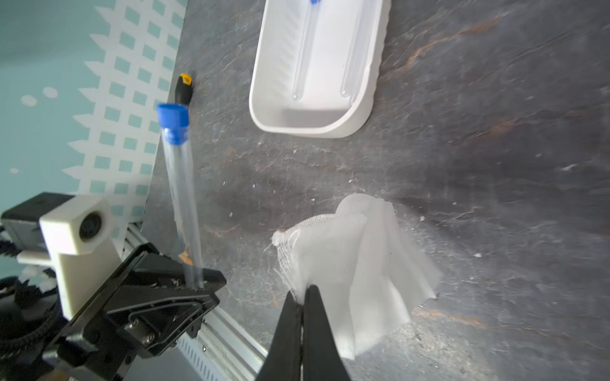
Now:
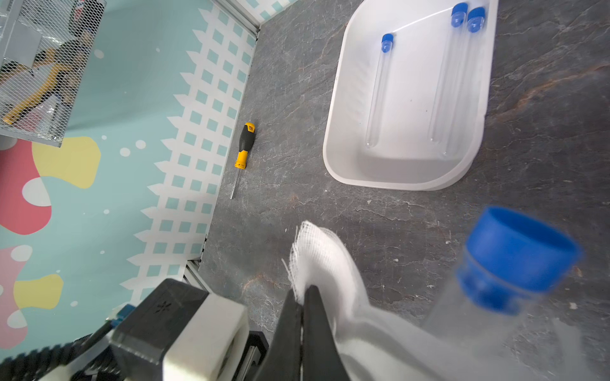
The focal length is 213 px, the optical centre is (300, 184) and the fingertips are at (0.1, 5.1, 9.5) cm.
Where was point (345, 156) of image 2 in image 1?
[271, 106]
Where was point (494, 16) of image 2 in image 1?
out of view
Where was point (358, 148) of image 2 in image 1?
[286, 100]
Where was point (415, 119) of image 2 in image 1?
[333, 73]
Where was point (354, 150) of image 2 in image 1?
[281, 101]
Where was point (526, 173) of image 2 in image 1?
[407, 120]
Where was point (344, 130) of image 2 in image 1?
[271, 82]
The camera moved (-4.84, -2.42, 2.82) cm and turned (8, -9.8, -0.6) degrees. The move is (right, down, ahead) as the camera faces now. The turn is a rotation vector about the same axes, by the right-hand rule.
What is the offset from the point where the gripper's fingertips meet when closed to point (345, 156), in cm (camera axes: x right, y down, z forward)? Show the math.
In image 1: (271, 106)
Lens distortion: small
With the camera's turn undone = (271, 106) rotated by (-8, 9.8, 0.6) degrees = (309, 139)
Disparity in x = 309 - 345 = -36 px
Pixels from centre = 309 - 300 = 9 px
Depth = (focal length × move right - pixels from centre × move ahead) / disparity = (213 × (-4.84) - 9 × 2.82) / (-36) = (-1030.92 - 25.38) / (-36) = -1056.3 / (-36) = 29.3 cm
Right of the camera ≈ 6.3 cm
Down from the camera ≈ -3.7 cm
From the fingertips = (right, down, depth) - fingertips = (6.3, -3.7, 29.3) - (0.1, 5.1, 9.5) = (6.2, -8.8, 19.8) cm
Would the fingertips close on that exact spot? no
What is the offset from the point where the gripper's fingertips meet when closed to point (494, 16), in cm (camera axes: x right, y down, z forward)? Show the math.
In image 1: out of view, so can't triangulate
Depth ≈ 18.5 cm
Right of the camera ≈ 17.0 cm
Down from the camera ≈ -13.7 cm
From the fingertips = (right, down, depth) - fingertips = (17.0, -13.7, 18.5) - (0.1, 5.1, 9.5) = (16.9, -18.8, 9.0) cm
Would the fingertips close on that exact spot? no
